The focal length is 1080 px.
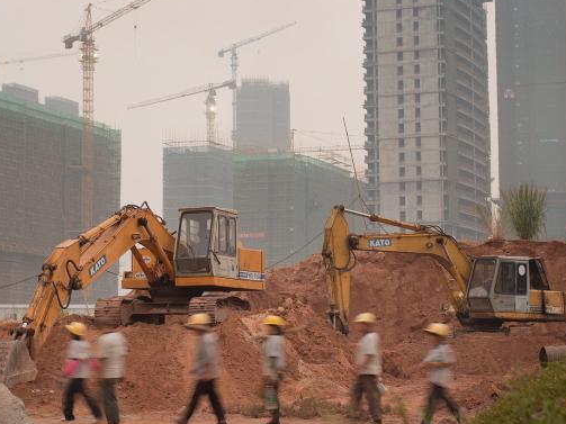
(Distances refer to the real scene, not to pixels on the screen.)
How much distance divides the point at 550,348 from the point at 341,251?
1104cm

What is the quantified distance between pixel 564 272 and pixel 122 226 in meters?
22.8

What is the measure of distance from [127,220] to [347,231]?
6.99 metres

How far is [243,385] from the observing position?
25.0 metres

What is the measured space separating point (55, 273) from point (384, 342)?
740 inches

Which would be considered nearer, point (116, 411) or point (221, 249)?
point (116, 411)

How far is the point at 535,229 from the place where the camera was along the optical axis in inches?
1875

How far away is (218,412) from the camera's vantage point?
19.0 metres

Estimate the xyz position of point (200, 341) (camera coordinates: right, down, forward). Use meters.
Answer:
(-1.35, 2.12, 17.70)

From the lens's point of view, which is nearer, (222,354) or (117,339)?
(117,339)

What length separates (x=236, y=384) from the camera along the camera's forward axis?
2498 cm

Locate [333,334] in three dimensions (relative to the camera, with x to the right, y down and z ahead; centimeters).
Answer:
(140, 340, 3009)

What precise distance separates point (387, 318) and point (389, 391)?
15392mm

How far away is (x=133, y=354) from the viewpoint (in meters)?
25.7

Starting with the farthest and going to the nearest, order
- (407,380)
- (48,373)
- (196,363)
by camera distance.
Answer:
1. (407,380)
2. (48,373)
3. (196,363)

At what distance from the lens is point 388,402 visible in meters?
24.0

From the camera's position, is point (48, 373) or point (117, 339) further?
point (48, 373)

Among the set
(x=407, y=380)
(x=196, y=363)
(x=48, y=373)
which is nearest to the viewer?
(x=196, y=363)

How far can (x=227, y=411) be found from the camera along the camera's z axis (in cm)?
2299

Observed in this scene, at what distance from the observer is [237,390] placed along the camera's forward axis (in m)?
24.7

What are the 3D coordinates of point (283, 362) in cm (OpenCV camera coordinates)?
(0, 266, 1909)

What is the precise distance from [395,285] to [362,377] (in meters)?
26.3

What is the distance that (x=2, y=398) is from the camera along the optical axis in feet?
51.9
